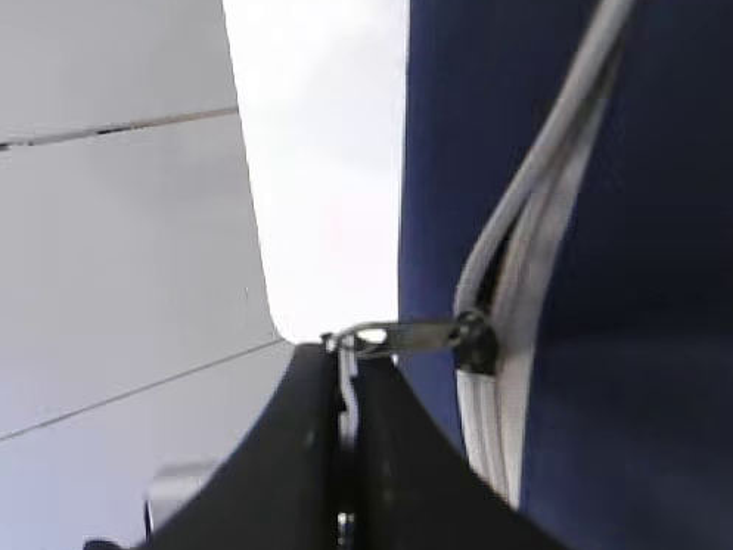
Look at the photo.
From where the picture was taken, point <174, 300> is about 47.8 in away.
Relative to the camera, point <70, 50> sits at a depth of 42.6 in.
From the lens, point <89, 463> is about 46.3 in away.
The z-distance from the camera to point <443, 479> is 3.1 in.
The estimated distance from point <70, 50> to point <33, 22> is 2.4 in.
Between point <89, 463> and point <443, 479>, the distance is 48.0 in.
